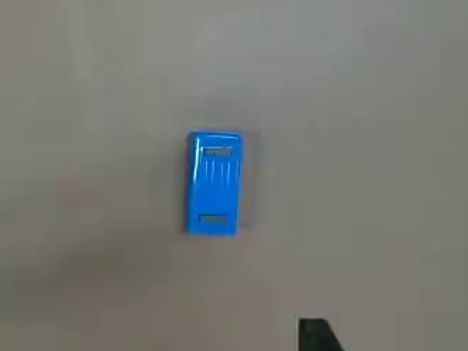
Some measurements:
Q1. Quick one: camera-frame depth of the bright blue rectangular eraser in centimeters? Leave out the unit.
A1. 56.3

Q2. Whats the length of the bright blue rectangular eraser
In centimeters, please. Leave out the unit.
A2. 10.7

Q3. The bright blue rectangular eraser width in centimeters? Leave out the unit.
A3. 5.1

